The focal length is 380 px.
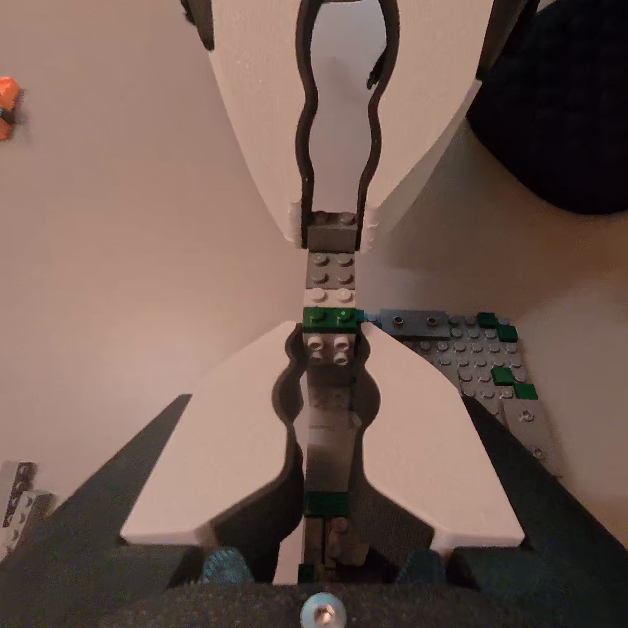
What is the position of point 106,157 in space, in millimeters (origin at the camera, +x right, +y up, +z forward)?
(-134, 99, 269)

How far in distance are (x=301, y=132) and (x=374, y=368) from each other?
0.067 meters

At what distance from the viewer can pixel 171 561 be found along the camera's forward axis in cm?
5.6

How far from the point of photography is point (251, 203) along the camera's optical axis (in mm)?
243

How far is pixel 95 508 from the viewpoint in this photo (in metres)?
0.064

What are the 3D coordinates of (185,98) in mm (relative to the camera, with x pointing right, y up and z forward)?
(-84, 140, 277)

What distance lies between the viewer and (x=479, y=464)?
2.83 inches

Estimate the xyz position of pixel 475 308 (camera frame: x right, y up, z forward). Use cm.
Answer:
(8.7, 0.2, 20.1)

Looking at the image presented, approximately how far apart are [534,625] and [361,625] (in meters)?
0.022

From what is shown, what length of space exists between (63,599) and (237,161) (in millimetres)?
243

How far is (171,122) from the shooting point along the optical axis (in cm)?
27.2

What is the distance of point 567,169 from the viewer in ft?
0.668

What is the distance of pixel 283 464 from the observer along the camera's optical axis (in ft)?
0.236

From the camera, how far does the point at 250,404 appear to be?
0.290 ft

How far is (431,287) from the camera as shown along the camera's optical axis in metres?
0.208
